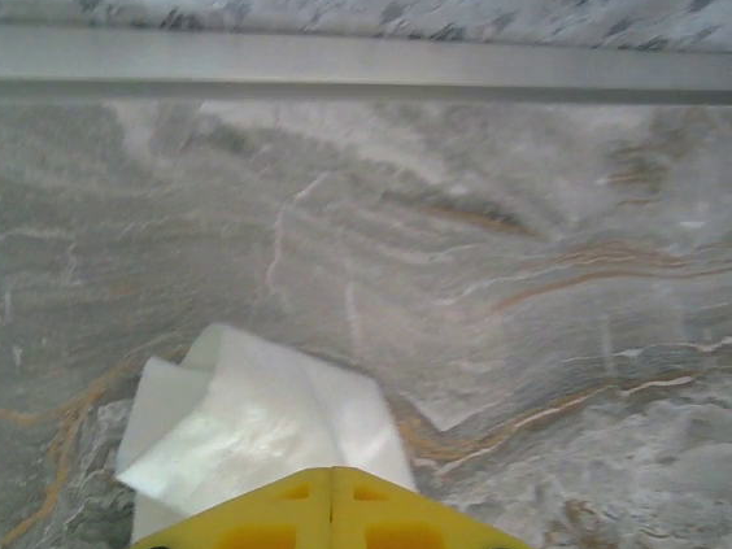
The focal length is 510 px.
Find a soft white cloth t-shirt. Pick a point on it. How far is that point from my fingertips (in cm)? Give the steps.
Where the fingertips would meet: at (330, 497), depth ≈ 9.3 cm
Soft white cloth t-shirt: at (249, 428), depth ≈ 12.3 cm
Forward = object depth − fingertip depth = 12.3 − 9.3 = 3.0 cm
Right of the fingertips ≈ -1.9 cm
Down from the fingertips ≈ -0.5 cm
Distance = √(forward² + right² + down²) = √(3.0² + (-1.9)² + (-0.5)²) = 3.6 cm
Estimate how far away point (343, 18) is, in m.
0.204
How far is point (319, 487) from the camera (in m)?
0.081
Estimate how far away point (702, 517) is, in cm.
20.0
